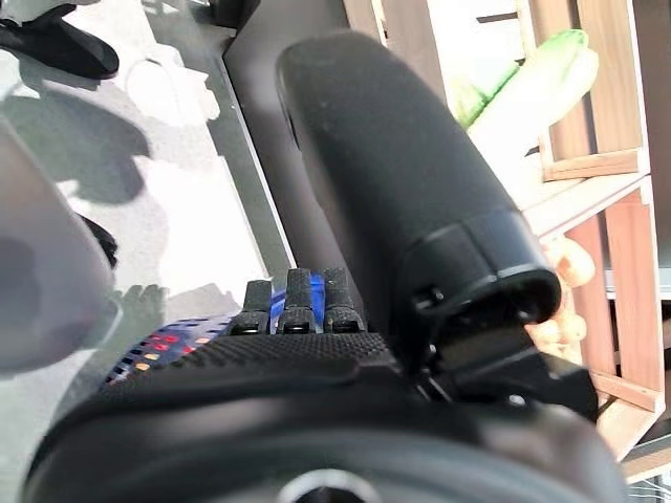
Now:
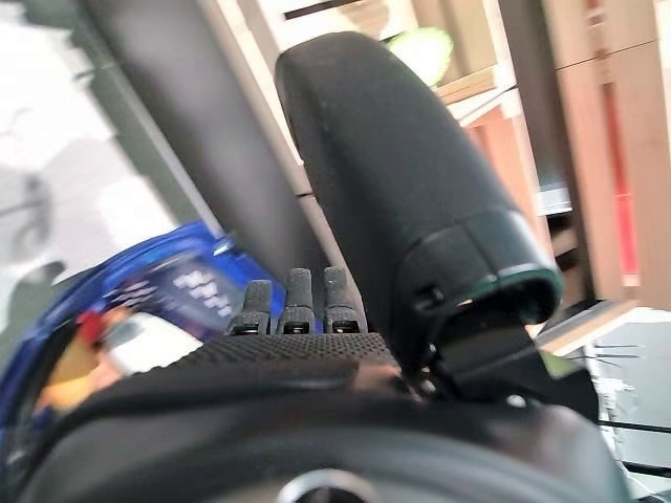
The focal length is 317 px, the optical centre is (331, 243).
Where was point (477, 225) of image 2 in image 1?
on the gripper
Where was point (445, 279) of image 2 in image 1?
on the gripper
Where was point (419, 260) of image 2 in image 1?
on the gripper
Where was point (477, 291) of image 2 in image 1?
on the gripper
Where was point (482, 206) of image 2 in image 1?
on the gripper
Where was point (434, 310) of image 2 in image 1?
on the gripper
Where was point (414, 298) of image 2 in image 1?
on the gripper
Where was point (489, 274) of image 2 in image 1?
on the gripper
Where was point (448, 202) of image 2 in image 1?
on the gripper
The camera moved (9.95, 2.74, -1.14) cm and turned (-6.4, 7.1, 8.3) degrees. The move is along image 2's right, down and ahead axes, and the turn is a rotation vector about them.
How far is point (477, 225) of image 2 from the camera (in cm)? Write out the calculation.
Match in image 1: it moves with the camera, so can't triangulate
Depth by eye ≈ 5.6 cm
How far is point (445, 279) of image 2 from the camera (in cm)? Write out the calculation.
Match in image 1: it moves with the camera, so can't triangulate
Depth by eye ≈ 5.4 cm
